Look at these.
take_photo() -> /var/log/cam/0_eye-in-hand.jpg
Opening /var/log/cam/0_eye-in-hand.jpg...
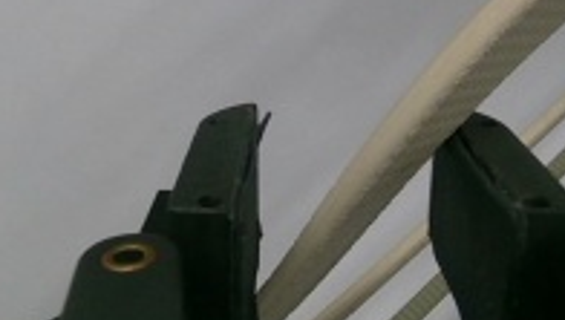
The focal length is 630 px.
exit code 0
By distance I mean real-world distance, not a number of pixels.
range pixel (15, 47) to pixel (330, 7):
15 cm
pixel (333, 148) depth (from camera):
25 cm
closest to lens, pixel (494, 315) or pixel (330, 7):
Pixel (494, 315)
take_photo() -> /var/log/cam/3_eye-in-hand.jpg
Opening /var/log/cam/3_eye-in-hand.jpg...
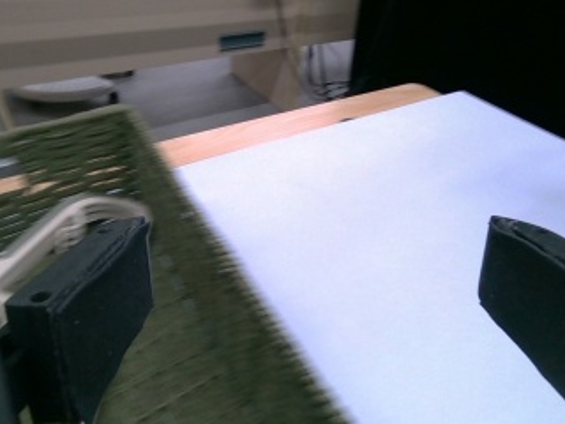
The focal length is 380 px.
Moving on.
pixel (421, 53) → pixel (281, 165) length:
117 cm
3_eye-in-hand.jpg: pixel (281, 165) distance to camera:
48 cm
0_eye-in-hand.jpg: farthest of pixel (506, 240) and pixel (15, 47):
Pixel (15, 47)
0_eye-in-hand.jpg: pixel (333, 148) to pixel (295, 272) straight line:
15 cm
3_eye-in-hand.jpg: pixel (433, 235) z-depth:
40 cm
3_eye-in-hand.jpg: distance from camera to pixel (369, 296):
34 cm
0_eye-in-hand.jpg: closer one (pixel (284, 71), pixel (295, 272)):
Pixel (295, 272)
